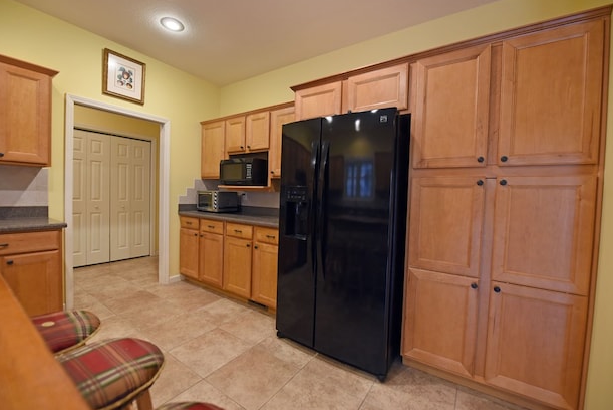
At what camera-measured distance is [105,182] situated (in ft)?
13.8

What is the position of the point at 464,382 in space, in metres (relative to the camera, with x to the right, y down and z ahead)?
(1.01, 1.13, 1.76)

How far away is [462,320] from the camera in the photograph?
1.70m

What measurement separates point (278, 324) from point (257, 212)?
1567 mm

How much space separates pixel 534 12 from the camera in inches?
78.6

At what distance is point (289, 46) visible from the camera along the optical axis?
9.28 feet

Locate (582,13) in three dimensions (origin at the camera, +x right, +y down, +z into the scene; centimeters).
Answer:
(136, -94, 139)

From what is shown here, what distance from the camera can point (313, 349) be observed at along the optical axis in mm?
2060

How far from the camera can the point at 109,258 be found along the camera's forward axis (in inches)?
168

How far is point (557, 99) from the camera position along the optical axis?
57.4 inches

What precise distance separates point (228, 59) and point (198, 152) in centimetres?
125

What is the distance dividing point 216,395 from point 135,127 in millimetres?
4375

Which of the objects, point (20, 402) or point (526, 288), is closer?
point (20, 402)

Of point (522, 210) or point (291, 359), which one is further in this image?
point (291, 359)

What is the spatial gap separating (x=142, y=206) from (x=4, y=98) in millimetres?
2859

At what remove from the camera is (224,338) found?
2239 millimetres

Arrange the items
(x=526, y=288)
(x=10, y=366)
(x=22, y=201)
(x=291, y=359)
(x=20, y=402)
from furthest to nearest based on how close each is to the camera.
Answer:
(x=22, y=201) > (x=291, y=359) > (x=526, y=288) > (x=10, y=366) > (x=20, y=402)

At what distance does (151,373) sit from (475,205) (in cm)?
179

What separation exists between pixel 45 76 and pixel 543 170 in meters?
3.56

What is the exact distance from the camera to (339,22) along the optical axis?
2419mm

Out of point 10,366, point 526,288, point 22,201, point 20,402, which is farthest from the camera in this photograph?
point 22,201

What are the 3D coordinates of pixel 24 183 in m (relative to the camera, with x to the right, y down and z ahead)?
(-2.49, -0.19, 2.36)

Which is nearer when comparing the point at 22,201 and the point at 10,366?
the point at 10,366
